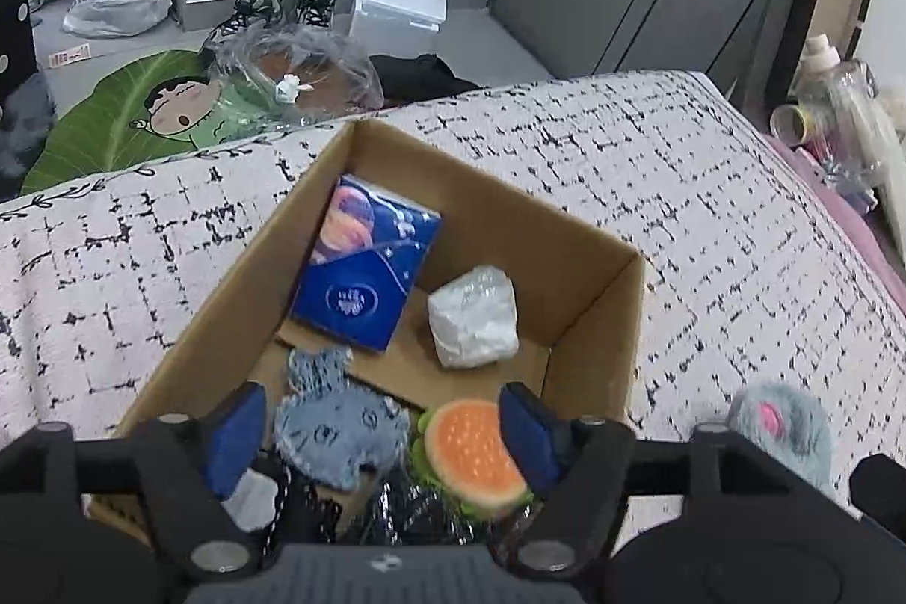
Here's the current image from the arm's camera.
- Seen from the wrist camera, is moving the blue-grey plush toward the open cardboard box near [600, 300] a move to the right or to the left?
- right
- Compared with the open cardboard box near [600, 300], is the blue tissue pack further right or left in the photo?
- left
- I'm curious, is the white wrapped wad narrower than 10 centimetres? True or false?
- true
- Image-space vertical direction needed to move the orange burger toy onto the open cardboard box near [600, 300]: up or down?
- up
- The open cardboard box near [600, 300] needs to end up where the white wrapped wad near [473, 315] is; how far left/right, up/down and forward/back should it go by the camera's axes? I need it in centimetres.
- left: 6.5 centimetres / down: 0.7 centimetres / forward: 0.3 centimetres
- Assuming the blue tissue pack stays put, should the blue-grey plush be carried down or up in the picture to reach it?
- up
